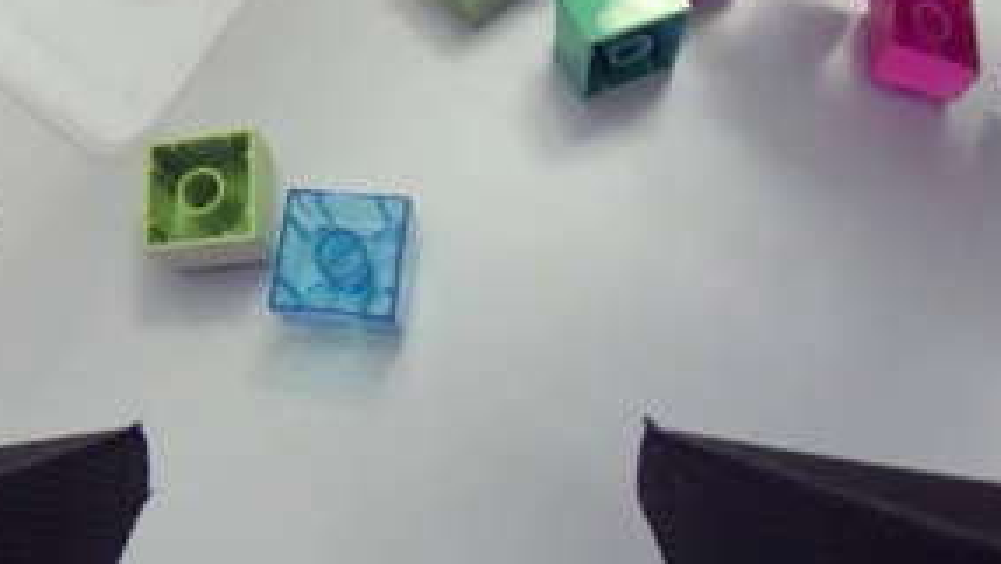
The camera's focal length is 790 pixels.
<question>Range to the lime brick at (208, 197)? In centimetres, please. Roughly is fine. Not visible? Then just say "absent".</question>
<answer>22 cm</answer>
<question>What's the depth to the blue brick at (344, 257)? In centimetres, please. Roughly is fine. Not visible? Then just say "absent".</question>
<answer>20 cm</answer>
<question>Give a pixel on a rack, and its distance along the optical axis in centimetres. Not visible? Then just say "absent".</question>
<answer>absent</answer>
